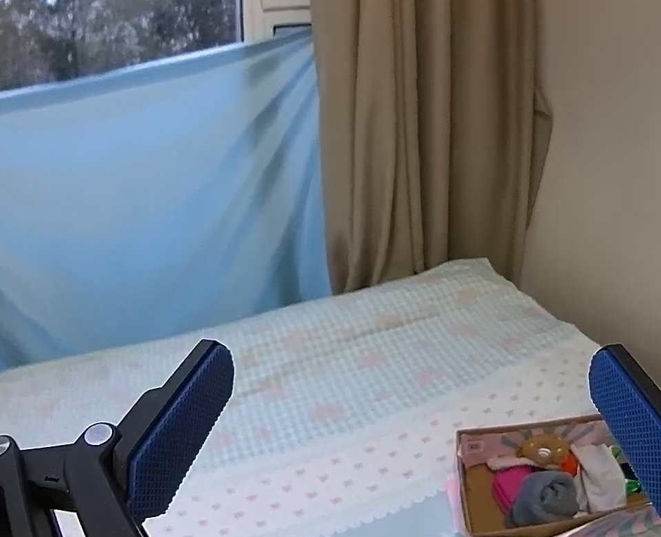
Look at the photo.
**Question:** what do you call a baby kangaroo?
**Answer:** it's called a joey.

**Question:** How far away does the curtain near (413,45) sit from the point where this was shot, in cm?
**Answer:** 84.0 cm

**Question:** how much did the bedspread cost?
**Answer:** i can't tell its price from a photo.

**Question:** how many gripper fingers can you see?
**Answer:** there are two.

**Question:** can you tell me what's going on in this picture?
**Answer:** a gripper with two blue-padded fingers is over a bed with a pale patterned cover, with an open box of soft items on it and a window with fabric hanging by it behind.

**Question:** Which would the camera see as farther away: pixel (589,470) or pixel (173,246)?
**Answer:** Pixel (173,246)

